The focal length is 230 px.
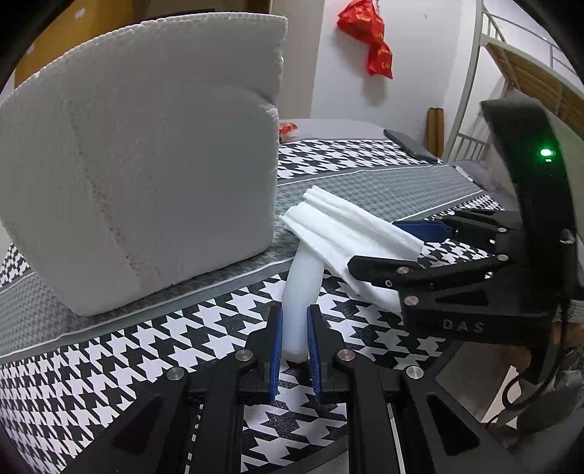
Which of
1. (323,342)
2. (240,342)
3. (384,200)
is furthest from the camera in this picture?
(384,200)

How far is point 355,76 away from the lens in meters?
1.099

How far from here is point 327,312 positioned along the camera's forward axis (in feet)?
0.481

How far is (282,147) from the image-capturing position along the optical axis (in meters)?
0.333

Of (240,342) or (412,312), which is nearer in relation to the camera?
(412,312)

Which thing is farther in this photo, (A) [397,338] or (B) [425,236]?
(B) [425,236]

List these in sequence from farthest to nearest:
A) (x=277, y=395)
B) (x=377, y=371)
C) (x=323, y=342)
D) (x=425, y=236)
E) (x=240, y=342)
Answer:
(x=425, y=236) → (x=240, y=342) → (x=277, y=395) → (x=323, y=342) → (x=377, y=371)

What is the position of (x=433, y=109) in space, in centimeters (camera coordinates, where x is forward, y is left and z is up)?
(156.0, -137.5, 142.4)

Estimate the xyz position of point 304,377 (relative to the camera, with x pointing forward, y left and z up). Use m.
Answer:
(0.115, -0.006, -0.071)

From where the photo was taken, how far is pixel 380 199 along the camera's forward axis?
0.250m

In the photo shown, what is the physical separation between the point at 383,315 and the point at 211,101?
0.164 meters

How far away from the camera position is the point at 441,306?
84 mm

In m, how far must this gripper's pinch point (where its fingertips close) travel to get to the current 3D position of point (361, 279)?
0.054

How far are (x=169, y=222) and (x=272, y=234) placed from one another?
79 millimetres

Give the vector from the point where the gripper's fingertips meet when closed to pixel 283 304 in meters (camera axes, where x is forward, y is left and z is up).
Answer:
(0.004, 0.006, 0.004)

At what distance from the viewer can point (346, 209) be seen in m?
0.183

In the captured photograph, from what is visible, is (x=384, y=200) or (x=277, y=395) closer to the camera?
(x=277, y=395)

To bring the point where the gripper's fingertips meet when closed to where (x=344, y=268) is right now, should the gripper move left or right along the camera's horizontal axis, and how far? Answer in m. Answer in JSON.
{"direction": "right", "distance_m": 0.038}

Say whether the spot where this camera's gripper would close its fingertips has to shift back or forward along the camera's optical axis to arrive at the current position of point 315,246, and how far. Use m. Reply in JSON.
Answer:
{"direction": "forward", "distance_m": 0.036}

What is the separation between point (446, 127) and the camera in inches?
66.37

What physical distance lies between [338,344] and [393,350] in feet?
0.233

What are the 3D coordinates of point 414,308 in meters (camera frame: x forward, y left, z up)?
(0.090, -0.055, -0.025)

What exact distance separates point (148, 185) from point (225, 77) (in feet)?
0.196

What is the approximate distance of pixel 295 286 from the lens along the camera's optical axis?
140mm

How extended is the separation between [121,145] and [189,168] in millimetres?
37

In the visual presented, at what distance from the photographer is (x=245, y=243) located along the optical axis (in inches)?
6.13
